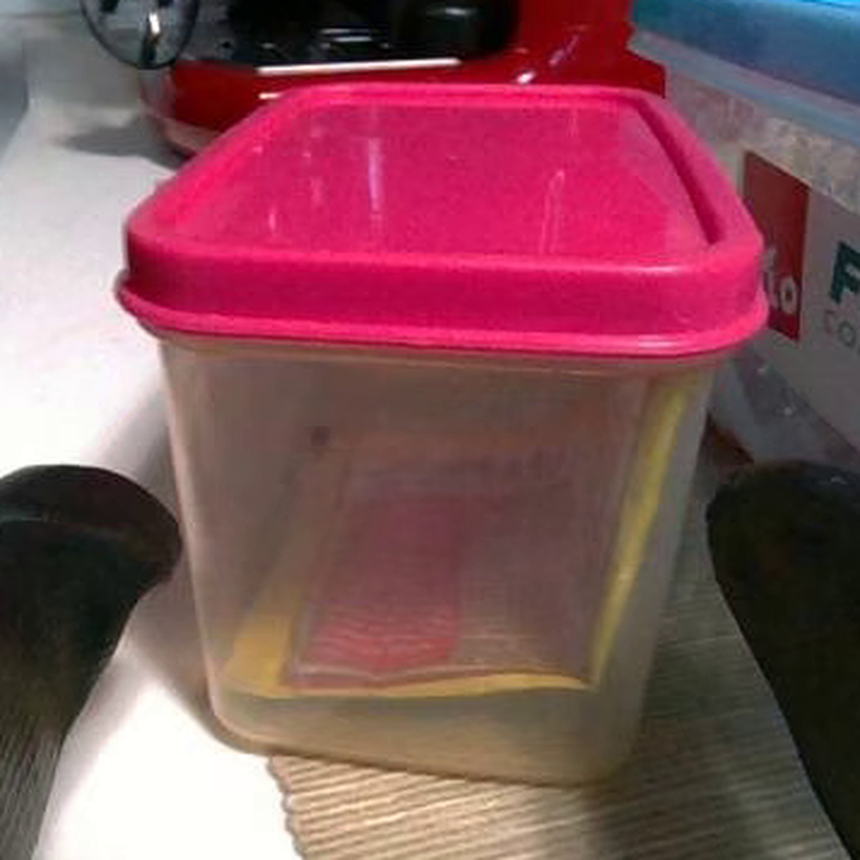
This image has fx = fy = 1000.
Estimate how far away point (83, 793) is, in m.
0.12
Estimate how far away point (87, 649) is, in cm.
9.5
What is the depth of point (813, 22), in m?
0.12
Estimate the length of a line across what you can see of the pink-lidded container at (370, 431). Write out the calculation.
Actual size ≈ 5.5 cm
Opposite edges: (172, 429), (697, 436)
Size in the image = √((697 - 172)² + (436 - 429)²) = 525 px
